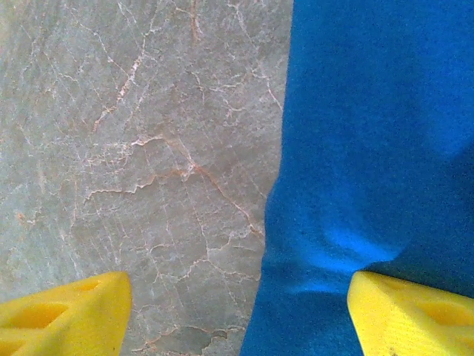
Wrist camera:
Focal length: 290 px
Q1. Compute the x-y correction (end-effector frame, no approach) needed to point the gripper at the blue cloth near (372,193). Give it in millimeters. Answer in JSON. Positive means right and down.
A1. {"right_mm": 37, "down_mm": -33}

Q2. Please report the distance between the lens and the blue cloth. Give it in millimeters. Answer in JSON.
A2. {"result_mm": 80}

